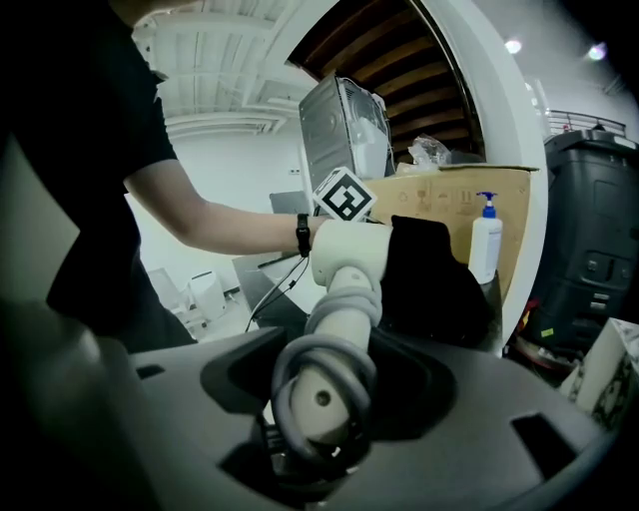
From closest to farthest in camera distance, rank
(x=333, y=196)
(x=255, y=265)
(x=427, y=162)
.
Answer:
(x=333, y=196), (x=427, y=162), (x=255, y=265)

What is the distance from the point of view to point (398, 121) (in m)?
1.467

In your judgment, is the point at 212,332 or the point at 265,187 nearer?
the point at 212,332

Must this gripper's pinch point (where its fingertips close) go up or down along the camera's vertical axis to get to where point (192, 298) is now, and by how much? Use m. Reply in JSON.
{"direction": "down", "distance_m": 0.454}

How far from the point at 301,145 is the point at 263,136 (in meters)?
0.774

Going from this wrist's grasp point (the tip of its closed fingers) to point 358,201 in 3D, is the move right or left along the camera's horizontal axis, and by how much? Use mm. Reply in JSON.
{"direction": "right", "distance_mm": 56}

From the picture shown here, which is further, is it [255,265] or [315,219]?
[255,265]

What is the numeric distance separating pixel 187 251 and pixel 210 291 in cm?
82.9

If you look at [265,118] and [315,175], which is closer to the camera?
[315,175]

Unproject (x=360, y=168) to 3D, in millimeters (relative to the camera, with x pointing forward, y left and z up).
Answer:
(849, -233, 536)

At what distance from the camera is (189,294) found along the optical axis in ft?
4.350

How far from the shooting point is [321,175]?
3.520ft

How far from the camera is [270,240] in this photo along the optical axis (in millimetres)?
240

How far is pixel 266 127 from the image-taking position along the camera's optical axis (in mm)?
2015

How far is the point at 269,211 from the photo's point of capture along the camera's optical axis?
8.082ft

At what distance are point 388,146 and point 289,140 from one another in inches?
92.03

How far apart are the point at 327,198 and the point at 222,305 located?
1.994m

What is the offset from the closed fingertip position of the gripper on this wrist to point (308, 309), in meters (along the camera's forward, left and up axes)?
(0.194, 0.025, -0.063)

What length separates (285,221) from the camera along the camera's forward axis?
9.55 inches

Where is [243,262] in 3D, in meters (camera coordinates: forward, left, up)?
(0.669, 0.384, -0.042)

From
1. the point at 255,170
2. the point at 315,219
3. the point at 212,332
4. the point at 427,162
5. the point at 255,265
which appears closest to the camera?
the point at 315,219

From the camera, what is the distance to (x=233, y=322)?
148.0 centimetres

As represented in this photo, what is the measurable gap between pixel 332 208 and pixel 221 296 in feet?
6.404

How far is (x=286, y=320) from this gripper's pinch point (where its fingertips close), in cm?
18.7

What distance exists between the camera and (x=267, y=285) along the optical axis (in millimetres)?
422

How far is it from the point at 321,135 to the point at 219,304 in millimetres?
2033

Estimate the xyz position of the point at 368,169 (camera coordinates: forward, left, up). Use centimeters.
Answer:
(84.9, -28.4, 53.3)
